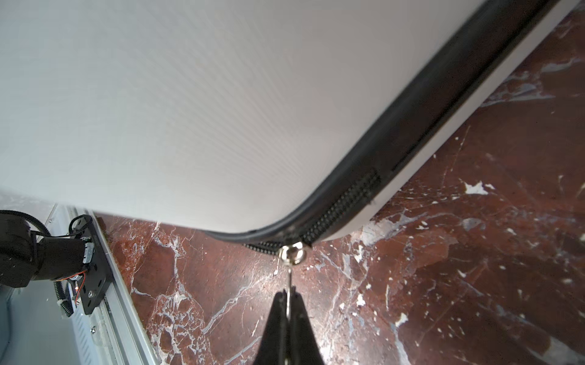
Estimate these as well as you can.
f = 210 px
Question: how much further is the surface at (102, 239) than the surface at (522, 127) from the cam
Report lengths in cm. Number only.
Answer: 25

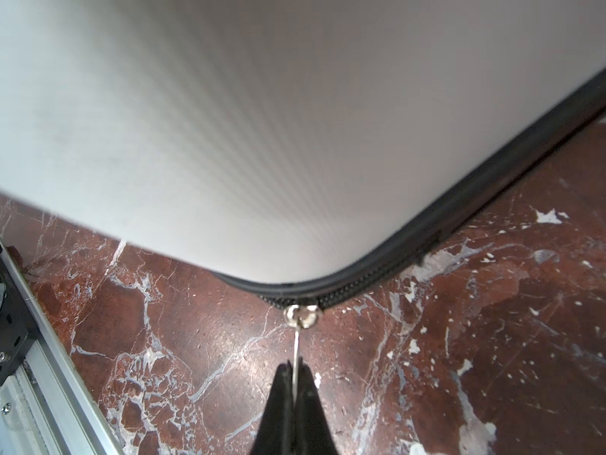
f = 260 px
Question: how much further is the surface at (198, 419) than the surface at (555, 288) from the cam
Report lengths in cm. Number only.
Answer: 4

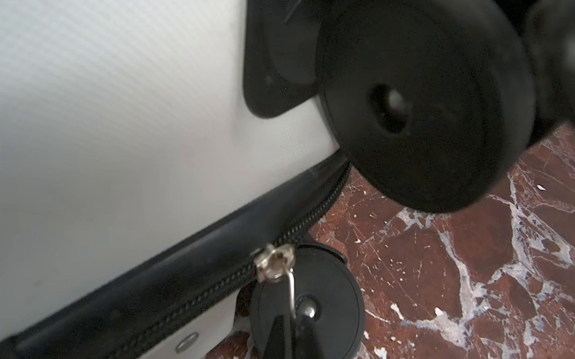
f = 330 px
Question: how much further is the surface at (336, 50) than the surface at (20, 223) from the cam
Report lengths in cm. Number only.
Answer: 2

